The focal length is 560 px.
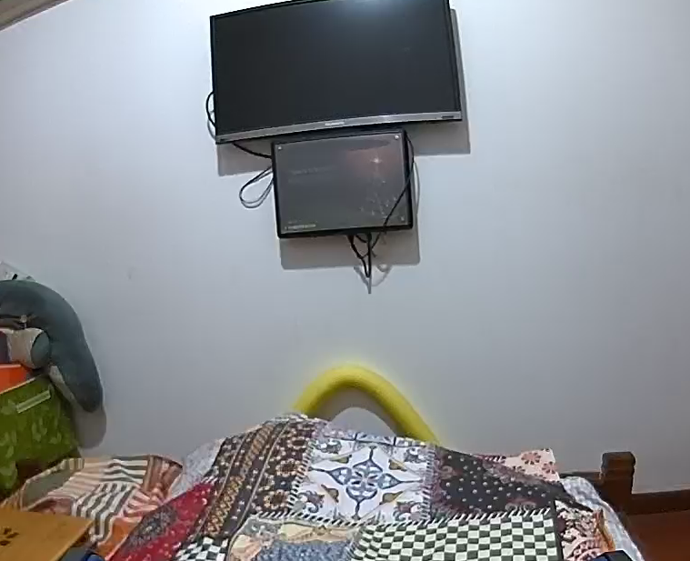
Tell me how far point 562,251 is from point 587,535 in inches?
43.81

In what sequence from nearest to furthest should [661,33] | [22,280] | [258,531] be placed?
[258,531] < [661,33] < [22,280]

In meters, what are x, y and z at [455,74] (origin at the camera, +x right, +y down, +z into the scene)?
(0.313, -0.610, 1.537)

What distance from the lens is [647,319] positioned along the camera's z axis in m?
1.574

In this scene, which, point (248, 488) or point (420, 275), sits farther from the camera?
point (420, 275)

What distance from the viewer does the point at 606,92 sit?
5.042 feet

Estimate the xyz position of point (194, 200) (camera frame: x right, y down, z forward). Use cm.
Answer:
(-47.4, -26.6, 174.0)

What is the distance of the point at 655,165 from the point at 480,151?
0.559 metres

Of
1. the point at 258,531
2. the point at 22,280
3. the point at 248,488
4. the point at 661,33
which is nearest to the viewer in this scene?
the point at 258,531

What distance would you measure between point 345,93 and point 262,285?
24.94 inches

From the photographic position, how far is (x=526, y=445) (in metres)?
1.657

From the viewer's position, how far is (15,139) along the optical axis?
5.959ft

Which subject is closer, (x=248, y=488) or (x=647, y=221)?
(x=248, y=488)

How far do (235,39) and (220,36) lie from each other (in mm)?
50

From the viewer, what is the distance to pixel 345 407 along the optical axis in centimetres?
169.8

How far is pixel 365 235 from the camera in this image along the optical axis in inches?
65.79

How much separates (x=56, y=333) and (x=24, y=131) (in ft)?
2.613

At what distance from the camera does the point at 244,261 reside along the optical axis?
173.0 centimetres

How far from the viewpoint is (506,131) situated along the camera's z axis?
1592mm

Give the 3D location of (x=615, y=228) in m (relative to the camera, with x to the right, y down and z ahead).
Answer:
(0.810, -0.188, 1.568)

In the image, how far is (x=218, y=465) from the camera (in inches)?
35.63

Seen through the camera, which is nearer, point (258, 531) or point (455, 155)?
point (258, 531)

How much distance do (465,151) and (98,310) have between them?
1296 mm
